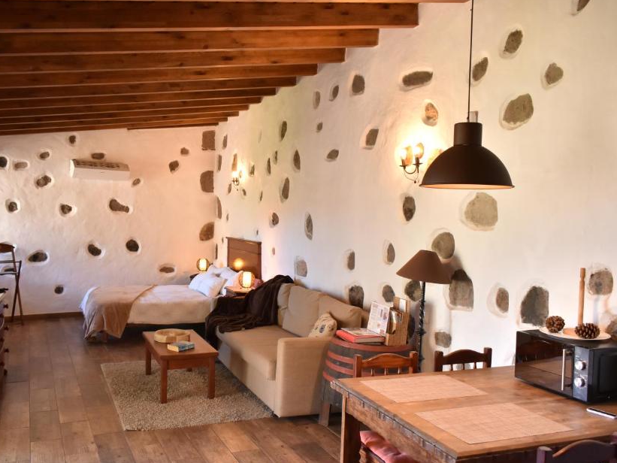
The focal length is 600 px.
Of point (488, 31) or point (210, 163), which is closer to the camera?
point (488, 31)

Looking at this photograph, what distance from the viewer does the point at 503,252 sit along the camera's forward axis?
3.36 m

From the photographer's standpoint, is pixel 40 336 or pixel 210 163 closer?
pixel 40 336

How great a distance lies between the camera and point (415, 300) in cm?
412

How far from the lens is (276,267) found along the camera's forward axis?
21.5ft

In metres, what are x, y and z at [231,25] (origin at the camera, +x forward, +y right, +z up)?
(3.68, -0.47, 1.26)

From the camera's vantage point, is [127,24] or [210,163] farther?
[210,163]

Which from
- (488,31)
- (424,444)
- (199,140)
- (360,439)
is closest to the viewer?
(424,444)

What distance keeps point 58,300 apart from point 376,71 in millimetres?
5667

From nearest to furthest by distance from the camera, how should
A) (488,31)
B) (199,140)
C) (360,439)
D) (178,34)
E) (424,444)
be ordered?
(424,444), (360,439), (488,31), (178,34), (199,140)

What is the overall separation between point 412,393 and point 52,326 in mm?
6273

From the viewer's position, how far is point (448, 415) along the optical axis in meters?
2.19

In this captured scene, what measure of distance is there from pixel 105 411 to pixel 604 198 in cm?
364

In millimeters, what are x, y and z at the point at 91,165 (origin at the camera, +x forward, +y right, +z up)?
(7951, -2919, 884)

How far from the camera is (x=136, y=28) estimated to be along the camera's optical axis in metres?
3.55

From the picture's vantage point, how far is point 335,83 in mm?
5283

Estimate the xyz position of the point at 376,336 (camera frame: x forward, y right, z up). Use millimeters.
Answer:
(4048, 457, -703)

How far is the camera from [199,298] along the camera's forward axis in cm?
715

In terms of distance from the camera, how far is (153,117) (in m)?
7.53

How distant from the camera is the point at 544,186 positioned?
3089mm

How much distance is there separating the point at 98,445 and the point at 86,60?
2760 millimetres

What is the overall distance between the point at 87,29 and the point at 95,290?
4.55 meters

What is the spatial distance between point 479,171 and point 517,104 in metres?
0.85
